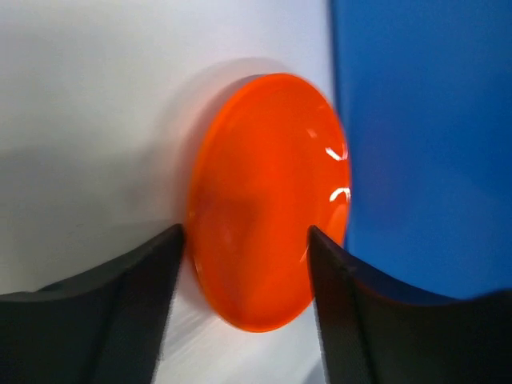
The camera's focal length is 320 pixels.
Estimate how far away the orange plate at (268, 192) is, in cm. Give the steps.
Real size ≈ 14.2 cm
Opposite edges: (254, 332), (281, 74)
Size in pixels = √((281 - 254)² + (332 - 74)²) = 259 px
Depth = focal length · real size / size in pixels = 320 · 14.2 / 259 = 17.5 cm
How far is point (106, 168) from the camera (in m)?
0.120
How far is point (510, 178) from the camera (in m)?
0.169
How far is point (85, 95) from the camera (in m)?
0.112
